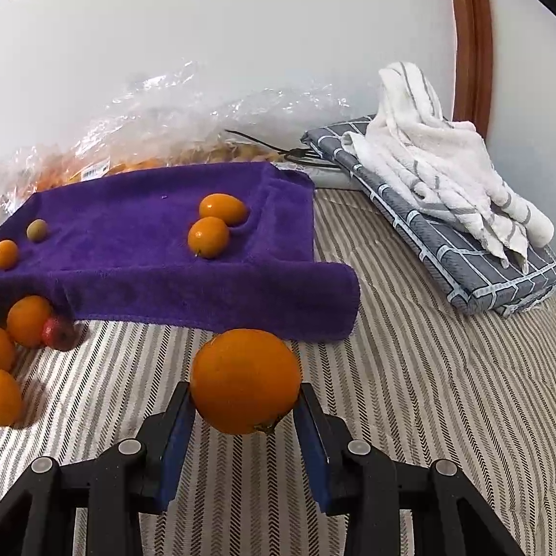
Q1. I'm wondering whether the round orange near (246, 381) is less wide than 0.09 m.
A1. yes

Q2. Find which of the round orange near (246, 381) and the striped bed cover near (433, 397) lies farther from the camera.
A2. the striped bed cover

